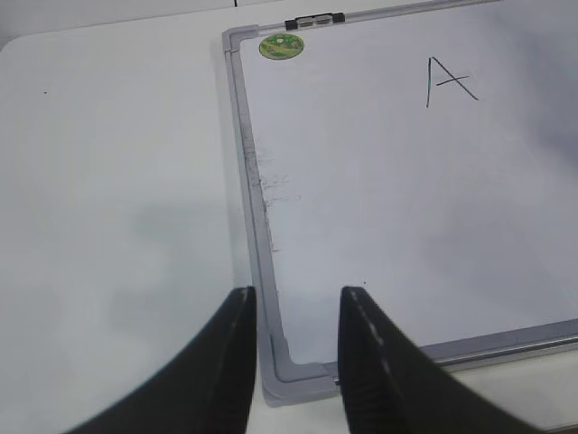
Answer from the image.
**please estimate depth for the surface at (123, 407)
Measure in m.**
0.067 meters

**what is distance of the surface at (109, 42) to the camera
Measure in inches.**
23.1 inches

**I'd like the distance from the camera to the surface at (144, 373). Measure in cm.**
30.8 centimeters

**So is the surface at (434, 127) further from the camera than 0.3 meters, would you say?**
Yes

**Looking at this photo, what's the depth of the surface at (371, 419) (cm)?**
8.2 centimeters

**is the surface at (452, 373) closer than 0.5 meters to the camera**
Yes

